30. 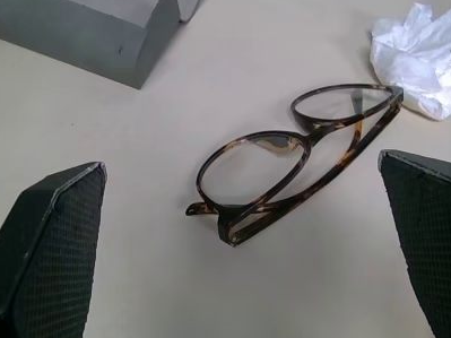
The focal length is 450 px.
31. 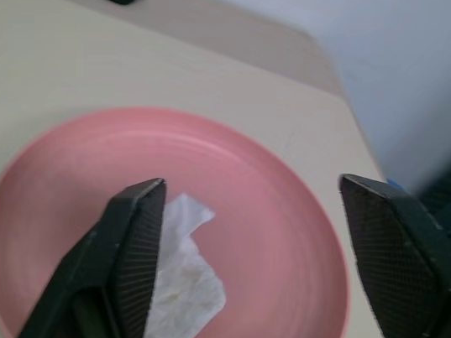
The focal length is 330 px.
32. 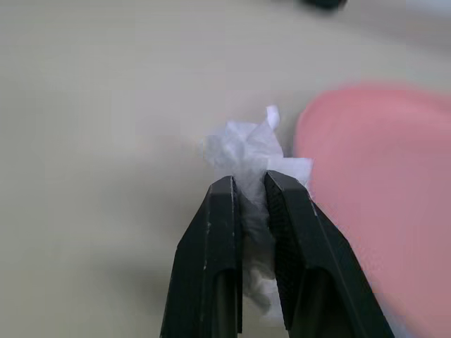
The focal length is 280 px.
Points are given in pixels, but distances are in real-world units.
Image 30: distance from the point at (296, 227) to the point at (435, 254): 0.128 m
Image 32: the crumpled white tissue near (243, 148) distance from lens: 0.098 m
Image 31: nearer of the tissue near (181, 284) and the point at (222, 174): the tissue near (181, 284)
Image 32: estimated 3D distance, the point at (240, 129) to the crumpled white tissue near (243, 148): 0.010 m
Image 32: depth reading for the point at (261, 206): 0.084 m
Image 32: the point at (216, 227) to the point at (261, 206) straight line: 0.023 m
